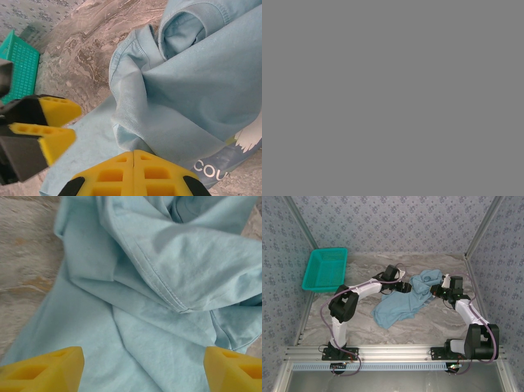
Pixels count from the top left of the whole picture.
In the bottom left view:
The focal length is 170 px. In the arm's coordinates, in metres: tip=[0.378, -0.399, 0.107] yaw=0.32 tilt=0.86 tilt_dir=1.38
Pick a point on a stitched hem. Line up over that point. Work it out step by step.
Stitched hem: pixel (160, 281)
Spot straight below the gripper: (102, 350)
Gap right in the image ~ 0.024 m
Gap up in the image ~ 0.052 m
Image right, in the arm's axes = (cos(yaw), sin(yaw)) = (cos(0.32), sin(0.32)) = (0.949, 0.315)
Image up, in the arm's axes = (-sin(yaw), cos(yaw)) = (-0.315, 0.949)
Move = gap right * image right + gap up * image up = 0.024 * (0.949, 0.315) + 0.052 * (-0.315, 0.949) = (0.006, 0.057) m
New position = tip + move = (0.378, -0.399) + (0.006, 0.057) = (0.384, -0.342) m
Distance to move = sqrt(0.006**2 + 0.057**2) = 0.057 m
Already lined up (within 0.02 m)? 0.057 >= 0.02, so no
